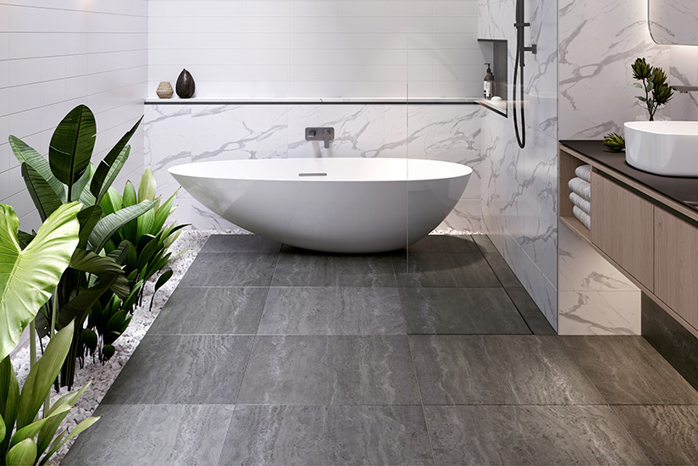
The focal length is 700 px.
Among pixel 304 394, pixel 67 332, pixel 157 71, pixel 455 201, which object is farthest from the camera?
pixel 157 71

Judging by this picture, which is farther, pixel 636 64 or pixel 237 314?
pixel 237 314

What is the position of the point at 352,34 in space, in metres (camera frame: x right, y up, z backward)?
(0.03, 1.67, -5.89)

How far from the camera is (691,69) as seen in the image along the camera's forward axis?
3.23 m

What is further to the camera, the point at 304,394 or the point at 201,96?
the point at 201,96

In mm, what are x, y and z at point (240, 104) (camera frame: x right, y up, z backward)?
(-904, 1066, -5816)

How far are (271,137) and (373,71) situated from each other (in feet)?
3.40

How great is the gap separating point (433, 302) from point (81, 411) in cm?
182

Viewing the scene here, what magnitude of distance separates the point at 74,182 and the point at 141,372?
3.18ft

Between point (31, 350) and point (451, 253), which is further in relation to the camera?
point (451, 253)

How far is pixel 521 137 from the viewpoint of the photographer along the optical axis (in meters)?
3.86

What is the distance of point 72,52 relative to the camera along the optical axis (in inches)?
165

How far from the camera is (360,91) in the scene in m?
5.97

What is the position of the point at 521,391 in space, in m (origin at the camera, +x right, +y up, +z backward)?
(0.73, -0.67, -2.95)

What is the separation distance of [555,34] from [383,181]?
4.94 ft

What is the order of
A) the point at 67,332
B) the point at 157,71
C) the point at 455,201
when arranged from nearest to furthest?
the point at 67,332, the point at 455,201, the point at 157,71

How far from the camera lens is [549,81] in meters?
3.49

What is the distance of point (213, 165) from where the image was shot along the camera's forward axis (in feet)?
18.0

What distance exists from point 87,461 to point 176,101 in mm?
3872

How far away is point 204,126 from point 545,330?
136 inches

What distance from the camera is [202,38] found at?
5.91m

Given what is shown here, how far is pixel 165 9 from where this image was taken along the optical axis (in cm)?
588

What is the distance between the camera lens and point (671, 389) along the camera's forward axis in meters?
2.94
